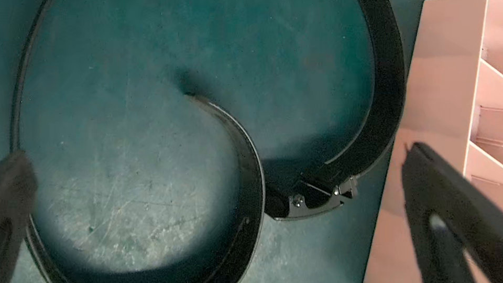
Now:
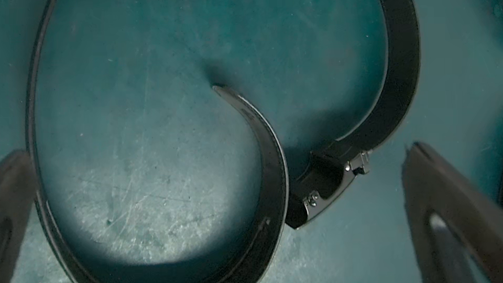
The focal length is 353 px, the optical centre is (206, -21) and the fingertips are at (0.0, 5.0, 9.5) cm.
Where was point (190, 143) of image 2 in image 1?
[171, 147]
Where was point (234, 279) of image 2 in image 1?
[216, 280]
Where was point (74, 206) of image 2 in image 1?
[55, 214]
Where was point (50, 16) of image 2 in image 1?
[39, 27]
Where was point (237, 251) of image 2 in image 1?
[220, 252]
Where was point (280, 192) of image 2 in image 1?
[257, 190]
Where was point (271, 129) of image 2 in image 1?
[245, 133]
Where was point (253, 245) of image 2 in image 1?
[234, 245]
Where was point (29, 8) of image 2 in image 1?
[9, 19]
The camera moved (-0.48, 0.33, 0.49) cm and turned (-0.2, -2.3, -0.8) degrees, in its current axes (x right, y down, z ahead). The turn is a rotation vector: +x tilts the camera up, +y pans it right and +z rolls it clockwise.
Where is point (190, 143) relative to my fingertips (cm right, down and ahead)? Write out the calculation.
Match in image 1: (171, 147)
Lens distortion: small
Without the rotation = (171, 147) rotated by (0.2, 2.3, 0.8) degrees = (183, 145)
Disparity in x = 183 - 190 = -7 px, too small to triangulate
Depth ≈ 26.1 cm
Right of the camera ≈ -1.2 cm
Down from the camera ≈ 11.4 cm
Offset = (right, down, depth) - fingertips = (-1.2, 11.4, 26.1) - (0.0, 5.0, 9.5) = (-1.2, 6.4, 16.6) cm
Would the fingertips close on that exact spot? no
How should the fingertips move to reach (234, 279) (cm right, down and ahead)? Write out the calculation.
Match in image 1: (216, 280)
Lens distortion: small
Without the rotation = (216, 280) rotated by (0.2, 2.3, 0.8) degrees = (226, 279)
Disparity in x = 226 - 234 = -8 px, too small to triangulate
Depth ≈ 24.0 cm
Right of the camera ≈ 1.9 cm
Down from the camera ≈ 19.2 cm
Offset = (right, down, depth) - fingertips = (1.9, 19.2, 24.0) - (0.0, 5.0, 9.5) = (1.9, 14.2, 14.5) cm
Would the fingertips close on that exact spot? no
